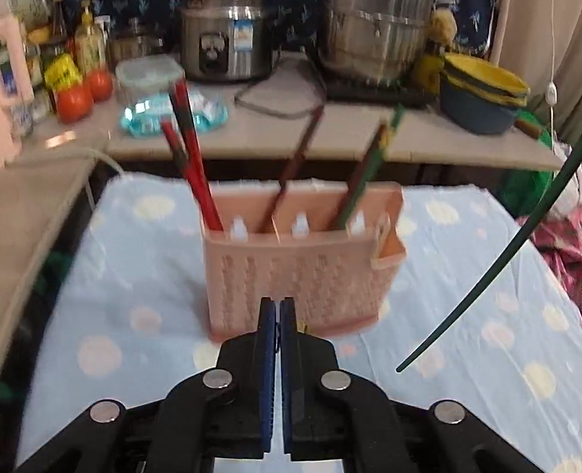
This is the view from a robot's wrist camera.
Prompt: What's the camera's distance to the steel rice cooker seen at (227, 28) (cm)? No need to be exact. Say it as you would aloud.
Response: Seventy-three centimetres.

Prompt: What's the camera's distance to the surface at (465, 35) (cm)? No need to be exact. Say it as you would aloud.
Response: Ninety-four centimetres.

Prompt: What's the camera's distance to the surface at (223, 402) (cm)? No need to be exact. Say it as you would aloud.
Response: Seven centimetres.

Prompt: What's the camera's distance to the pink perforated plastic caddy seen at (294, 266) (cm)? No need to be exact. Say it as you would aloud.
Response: Twenty-nine centimetres.

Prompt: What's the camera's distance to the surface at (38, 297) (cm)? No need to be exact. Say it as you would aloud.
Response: Thirty-eight centimetres.

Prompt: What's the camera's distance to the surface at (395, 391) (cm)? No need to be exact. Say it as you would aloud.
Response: Thirty-three centimetres.

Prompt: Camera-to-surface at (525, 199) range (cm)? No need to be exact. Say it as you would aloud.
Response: Ninety-one centimetres.

